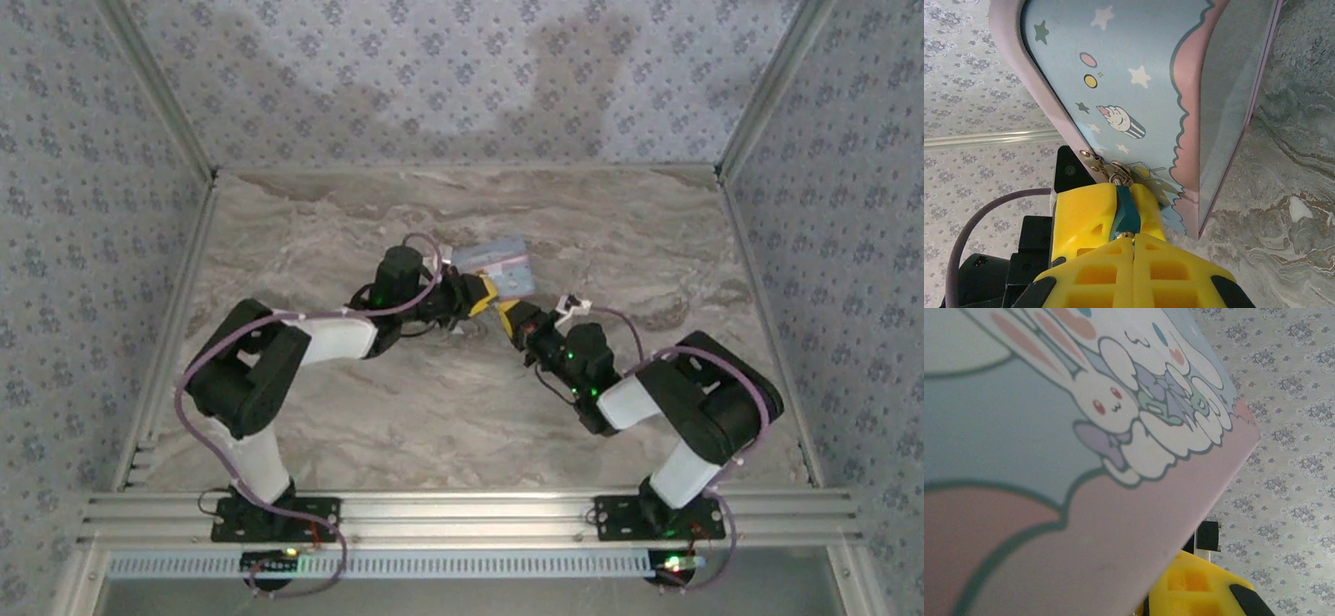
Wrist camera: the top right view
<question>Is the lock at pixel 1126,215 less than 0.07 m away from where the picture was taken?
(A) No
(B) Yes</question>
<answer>A</answer>
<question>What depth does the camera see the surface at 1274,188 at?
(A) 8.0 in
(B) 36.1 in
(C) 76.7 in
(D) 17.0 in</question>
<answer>A</answer>
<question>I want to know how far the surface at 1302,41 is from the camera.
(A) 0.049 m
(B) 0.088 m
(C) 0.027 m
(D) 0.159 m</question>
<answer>D</answer>
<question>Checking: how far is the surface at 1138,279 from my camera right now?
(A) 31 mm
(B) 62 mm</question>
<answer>B</answer>
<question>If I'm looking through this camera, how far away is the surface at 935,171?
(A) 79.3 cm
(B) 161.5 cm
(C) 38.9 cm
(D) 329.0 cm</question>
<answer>A</answer>
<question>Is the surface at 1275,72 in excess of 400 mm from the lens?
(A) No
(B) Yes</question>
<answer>A</answer>
